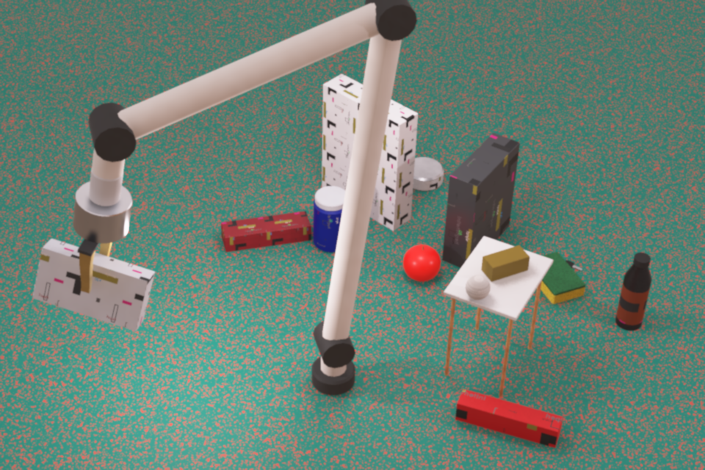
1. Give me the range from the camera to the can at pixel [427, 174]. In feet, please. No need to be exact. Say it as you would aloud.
nine feet
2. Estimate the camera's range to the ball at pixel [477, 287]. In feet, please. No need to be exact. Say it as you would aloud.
seven feet
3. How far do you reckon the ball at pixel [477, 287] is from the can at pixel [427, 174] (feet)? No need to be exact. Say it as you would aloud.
two feet
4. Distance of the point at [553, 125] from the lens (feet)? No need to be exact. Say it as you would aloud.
ten feet
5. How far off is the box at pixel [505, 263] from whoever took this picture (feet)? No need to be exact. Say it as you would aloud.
eight feet
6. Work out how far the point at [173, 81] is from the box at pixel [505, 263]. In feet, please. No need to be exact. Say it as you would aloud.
four feet
